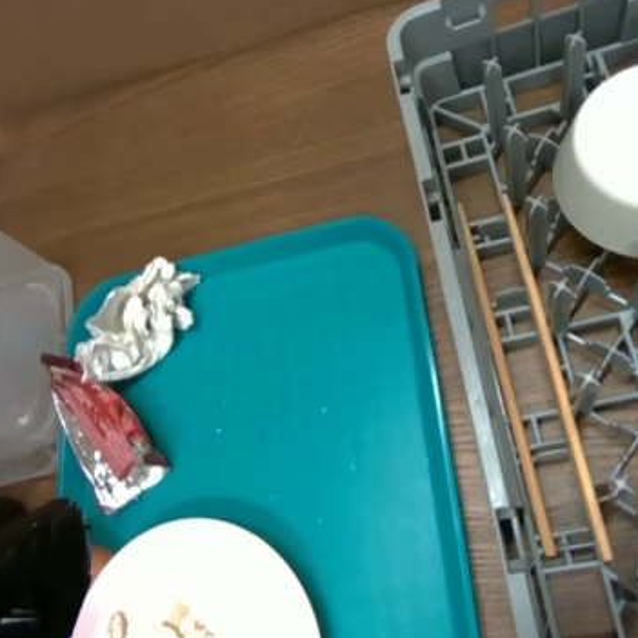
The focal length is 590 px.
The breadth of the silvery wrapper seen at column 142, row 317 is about seven centimetres.
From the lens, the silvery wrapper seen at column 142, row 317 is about forty-six centimetres away.
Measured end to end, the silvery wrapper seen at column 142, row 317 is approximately eleven centimetres.
